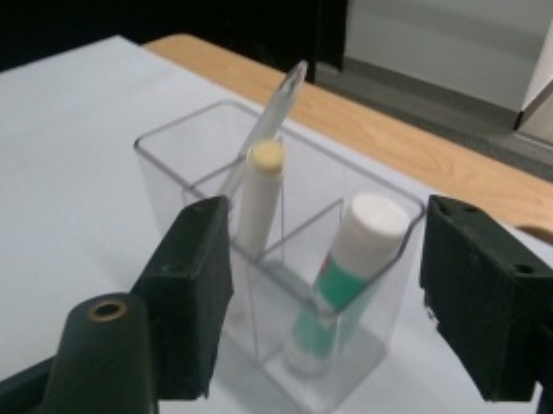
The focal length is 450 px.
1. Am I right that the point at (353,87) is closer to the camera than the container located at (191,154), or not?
Nope
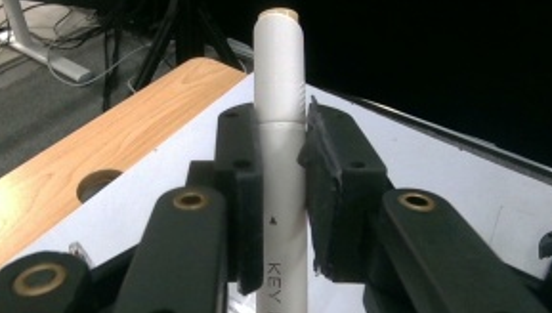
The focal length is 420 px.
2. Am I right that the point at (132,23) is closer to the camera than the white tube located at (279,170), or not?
Nope
